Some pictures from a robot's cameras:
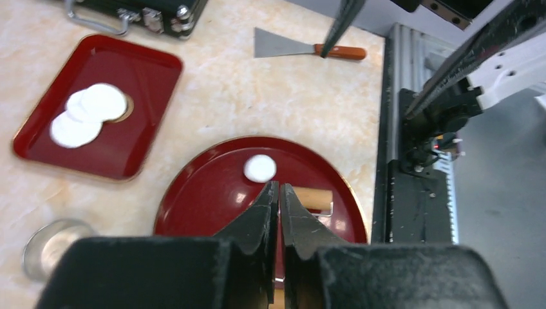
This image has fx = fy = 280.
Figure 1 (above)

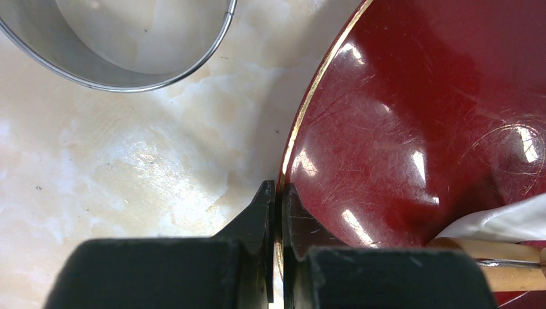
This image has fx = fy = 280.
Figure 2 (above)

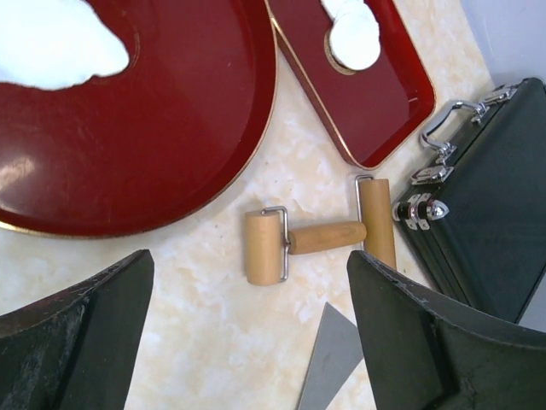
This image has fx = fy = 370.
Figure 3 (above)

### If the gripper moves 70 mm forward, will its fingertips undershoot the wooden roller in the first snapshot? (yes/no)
Yes

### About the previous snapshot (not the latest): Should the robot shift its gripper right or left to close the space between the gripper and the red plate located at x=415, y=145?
Right

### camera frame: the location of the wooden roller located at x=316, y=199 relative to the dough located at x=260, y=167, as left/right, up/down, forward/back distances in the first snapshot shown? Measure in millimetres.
82 mm right; 47 mm down; 16 mm back

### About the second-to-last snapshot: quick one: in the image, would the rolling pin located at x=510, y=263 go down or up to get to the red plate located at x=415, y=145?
Up

